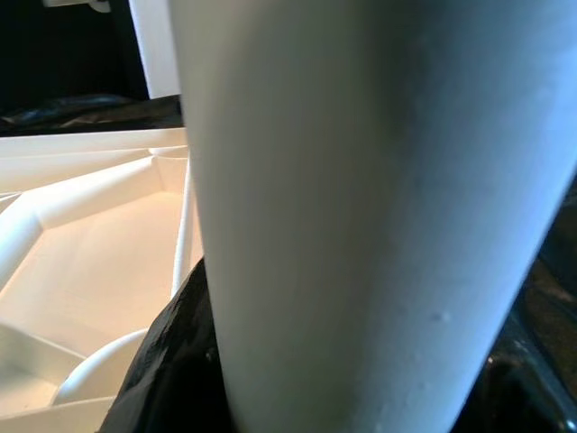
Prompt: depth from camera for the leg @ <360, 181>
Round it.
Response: 4 cm

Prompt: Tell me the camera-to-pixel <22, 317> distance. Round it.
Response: 19 cm

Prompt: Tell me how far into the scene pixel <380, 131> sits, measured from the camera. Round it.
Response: 4 cm

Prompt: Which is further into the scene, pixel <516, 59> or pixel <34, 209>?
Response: Pixel <34, 209>

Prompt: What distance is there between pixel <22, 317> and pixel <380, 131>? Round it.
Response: 22 cm

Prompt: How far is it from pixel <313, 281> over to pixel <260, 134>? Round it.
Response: 2 cm

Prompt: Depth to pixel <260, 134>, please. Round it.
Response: 5 cm

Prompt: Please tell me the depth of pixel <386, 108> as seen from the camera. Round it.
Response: 4 cm

